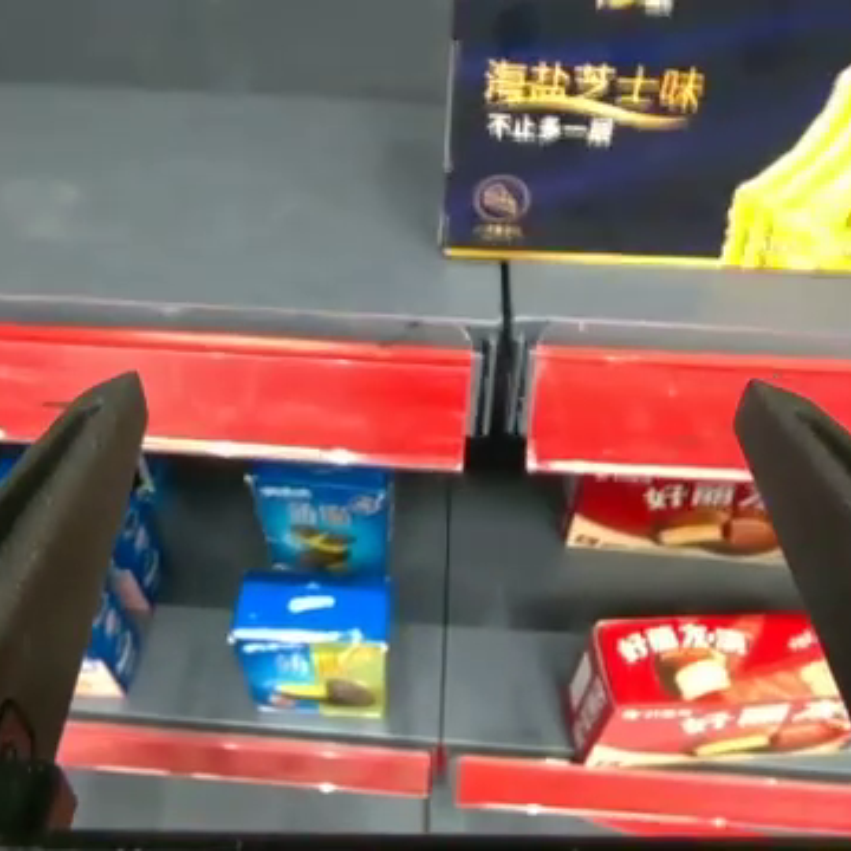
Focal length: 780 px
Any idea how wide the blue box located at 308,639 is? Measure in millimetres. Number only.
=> 96
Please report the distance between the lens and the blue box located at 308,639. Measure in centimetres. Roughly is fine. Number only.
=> 47
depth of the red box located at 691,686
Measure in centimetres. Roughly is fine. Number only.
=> 47
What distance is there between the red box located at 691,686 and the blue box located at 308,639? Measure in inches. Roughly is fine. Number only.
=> 9
